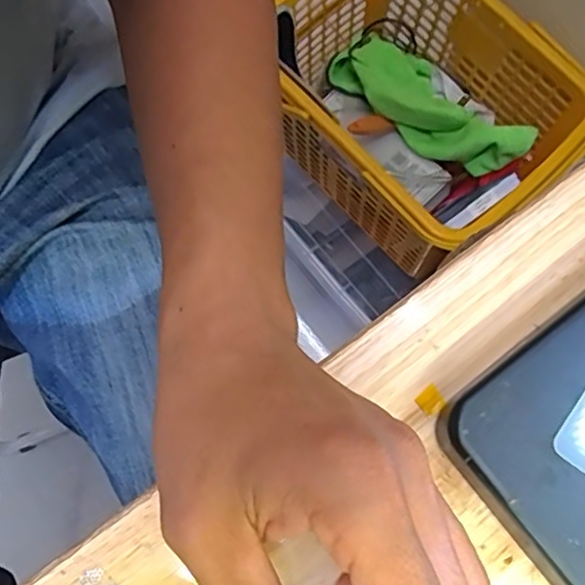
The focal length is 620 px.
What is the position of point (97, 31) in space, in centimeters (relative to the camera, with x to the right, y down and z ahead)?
(-13.4, -17.6, 45.7)

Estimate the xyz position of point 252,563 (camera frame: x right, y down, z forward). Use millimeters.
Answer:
(-11, 75, 163)

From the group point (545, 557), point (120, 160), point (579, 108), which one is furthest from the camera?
point (579, 108)

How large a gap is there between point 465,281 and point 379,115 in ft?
1.92

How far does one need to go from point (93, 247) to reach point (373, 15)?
0.62 meters

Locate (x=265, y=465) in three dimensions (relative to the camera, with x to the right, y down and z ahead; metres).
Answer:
(-0.007, 0.046, 0.158)

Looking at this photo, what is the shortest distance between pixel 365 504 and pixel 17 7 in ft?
1.18

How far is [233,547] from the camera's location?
16.3 centimetres

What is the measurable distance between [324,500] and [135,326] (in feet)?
0.77

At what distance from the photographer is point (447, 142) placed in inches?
29.85

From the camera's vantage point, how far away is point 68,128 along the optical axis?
1.342 feet

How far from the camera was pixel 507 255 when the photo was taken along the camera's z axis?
25.5 centimetres

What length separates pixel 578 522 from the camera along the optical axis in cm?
20.4

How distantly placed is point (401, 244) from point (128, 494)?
1.707 feet

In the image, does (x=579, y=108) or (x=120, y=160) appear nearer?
(x=120, y=160)

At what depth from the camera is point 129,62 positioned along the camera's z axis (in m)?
0.32

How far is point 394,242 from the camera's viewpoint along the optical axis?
0.79 m

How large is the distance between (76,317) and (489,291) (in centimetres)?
24.5

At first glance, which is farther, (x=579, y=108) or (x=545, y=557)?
(x=579, y=108)

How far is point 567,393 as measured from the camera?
219 mm

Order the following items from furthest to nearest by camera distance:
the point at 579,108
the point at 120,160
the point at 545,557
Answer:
the point at 579,108
the point at 120,160
the point at 545,557

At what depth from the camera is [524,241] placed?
0.844 feet
